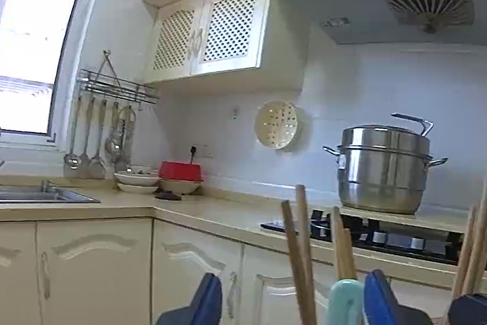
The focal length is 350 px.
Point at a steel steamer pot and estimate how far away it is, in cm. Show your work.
Pixel: (384, 162)
Edges: (338, 184), (429, 154)
Apparent span = sqrt((429 - 338)^2 + (184 - 154)^2) = 96 px
True span ≈ 28.2 cm
Distance from the camera = focal length * true span / apparent span = 350 * 28.2 / 96 = 102.8 cm
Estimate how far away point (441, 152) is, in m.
1.181
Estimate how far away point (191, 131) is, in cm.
182.6
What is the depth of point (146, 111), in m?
1.650
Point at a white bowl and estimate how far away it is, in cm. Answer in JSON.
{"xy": [173, 185], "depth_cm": 158.2}
